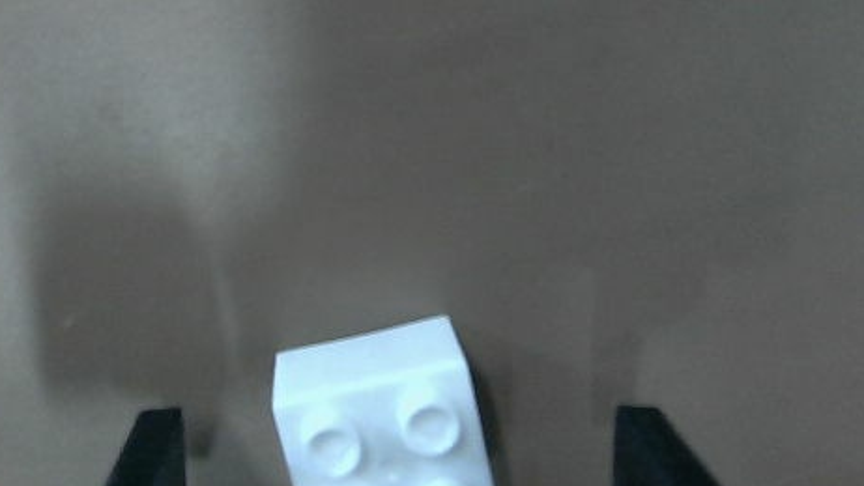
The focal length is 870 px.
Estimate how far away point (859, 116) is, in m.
0.15
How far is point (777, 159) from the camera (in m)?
0.16
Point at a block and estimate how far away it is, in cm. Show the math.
Pixel: (376, 408)
Edges: (289, 466), (479, 423)
Size in pixels = √((479 − 289)² + (466 − 423)²) = 195 px
True size ≈ 3.2 cm
Distance = focal length × true size / size in pixels = 870 × 3.2 / 195 = 14.3 cm
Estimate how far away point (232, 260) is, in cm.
15.6
